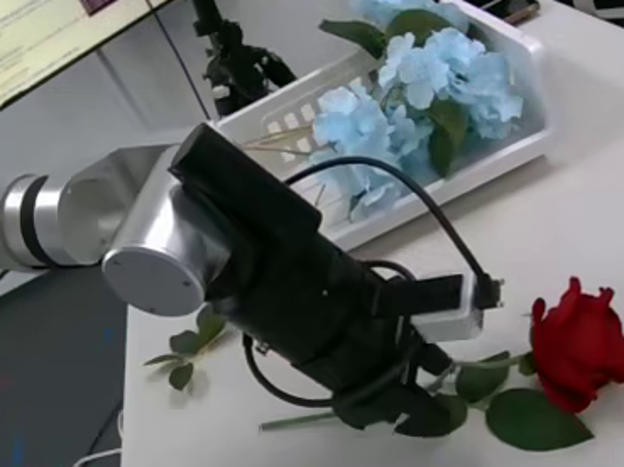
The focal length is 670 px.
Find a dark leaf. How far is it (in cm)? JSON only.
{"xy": [514, 418], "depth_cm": 49.3}
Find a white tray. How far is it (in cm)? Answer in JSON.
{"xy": [536, 132], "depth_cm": 71.0}
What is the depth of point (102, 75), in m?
2.334
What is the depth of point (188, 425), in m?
0.649
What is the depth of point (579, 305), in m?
0.462
